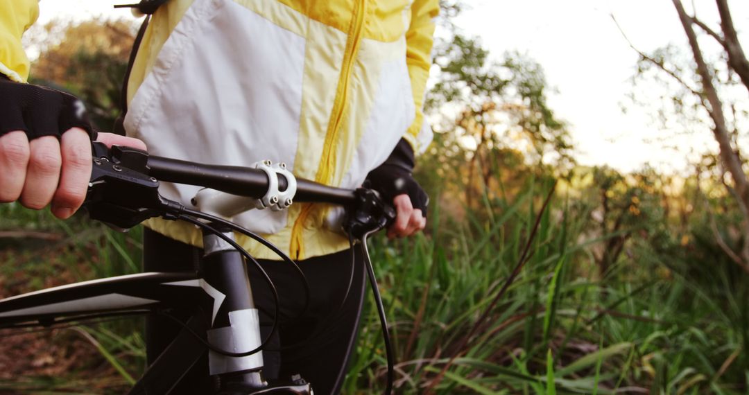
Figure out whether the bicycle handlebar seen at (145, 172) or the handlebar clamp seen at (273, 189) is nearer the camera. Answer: The bicycle handlebar
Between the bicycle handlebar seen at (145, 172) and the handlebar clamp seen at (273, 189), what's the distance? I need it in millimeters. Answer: 161 mm
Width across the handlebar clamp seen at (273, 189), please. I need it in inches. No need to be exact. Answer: 2 in
